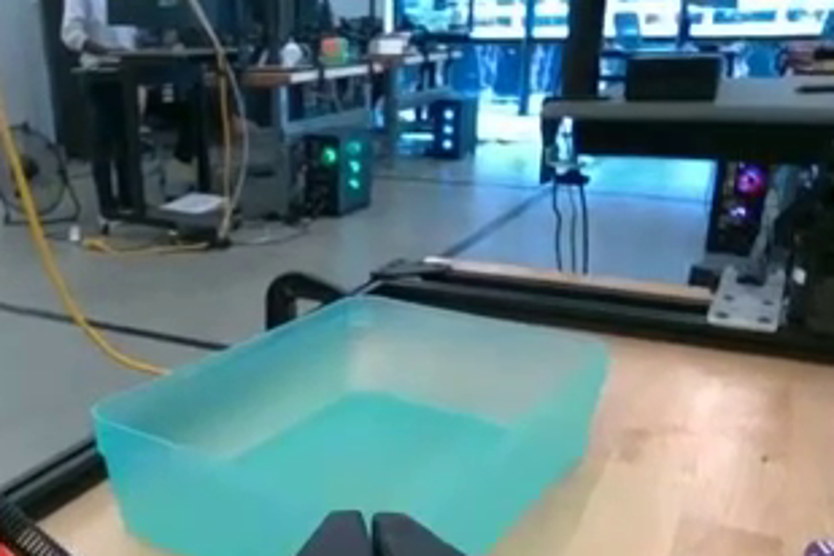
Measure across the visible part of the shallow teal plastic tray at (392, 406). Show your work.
Actual span ≈ 26.6 cm
Edges: (109, 472), (595, 400)
Span in pixels = √((595 - 109)² + (472 - 400)²) = 491 px
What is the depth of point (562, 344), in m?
0.526
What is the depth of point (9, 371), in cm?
290.2
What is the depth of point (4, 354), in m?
3.038
